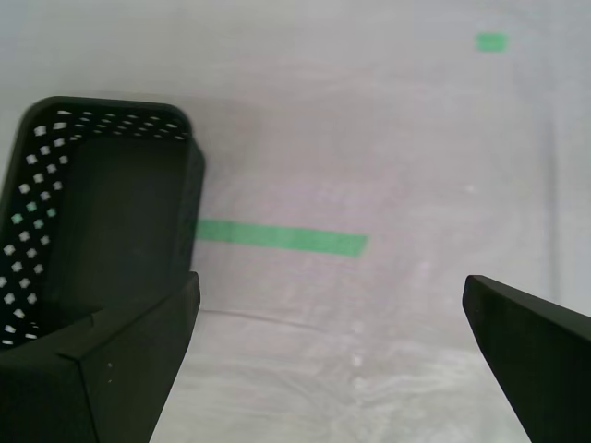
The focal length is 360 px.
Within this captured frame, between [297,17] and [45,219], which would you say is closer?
[45,219]

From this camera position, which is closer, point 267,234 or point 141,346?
point 141,346

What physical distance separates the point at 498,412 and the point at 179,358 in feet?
0.95

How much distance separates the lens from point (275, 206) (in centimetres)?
31.6

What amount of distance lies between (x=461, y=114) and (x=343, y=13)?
6.05 inches

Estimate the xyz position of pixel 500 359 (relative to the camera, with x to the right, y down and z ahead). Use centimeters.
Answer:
(5.0, 3.5, 9.0)

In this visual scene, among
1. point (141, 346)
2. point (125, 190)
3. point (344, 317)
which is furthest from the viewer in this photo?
point (125, 190)

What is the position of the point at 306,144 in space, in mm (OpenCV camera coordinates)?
(4, -72, 327)

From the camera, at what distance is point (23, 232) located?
27.7 cm

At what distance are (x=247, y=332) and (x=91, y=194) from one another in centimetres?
18.6

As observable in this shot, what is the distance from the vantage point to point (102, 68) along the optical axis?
0.35 meters

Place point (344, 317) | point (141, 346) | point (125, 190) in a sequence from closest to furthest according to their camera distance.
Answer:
point (141, 346) < point (344, 317) < point (125, 190)

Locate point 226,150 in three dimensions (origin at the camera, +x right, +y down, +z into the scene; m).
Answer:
(-0.069, -0.066, 0.327)

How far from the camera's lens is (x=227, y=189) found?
0.32 meters

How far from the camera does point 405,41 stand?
345 mm

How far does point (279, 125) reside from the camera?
0.33 m

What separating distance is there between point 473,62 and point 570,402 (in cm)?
34.7

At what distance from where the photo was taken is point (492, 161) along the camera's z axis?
1.047 feet

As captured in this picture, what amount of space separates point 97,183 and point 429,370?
32.9 centimetres

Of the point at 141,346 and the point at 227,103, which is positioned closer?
the point at 141,346

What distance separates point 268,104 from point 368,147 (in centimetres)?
10.2

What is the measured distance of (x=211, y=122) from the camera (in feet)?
1.09

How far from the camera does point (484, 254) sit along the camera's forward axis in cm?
30.4
